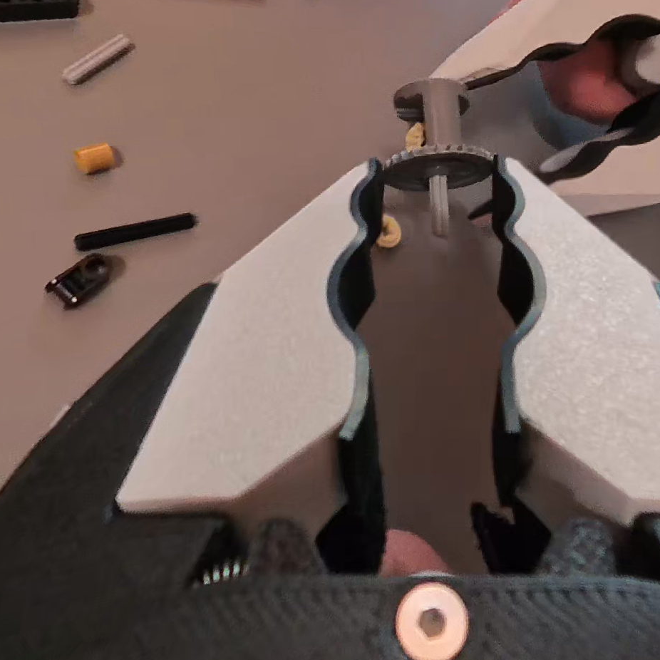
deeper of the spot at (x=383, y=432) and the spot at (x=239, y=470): the spot at (x=383, y=432)
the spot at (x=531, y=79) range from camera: 0.268 metres
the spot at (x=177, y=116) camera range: 0.189 metres
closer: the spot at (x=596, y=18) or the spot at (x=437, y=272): the spot at (x=596, y=18)
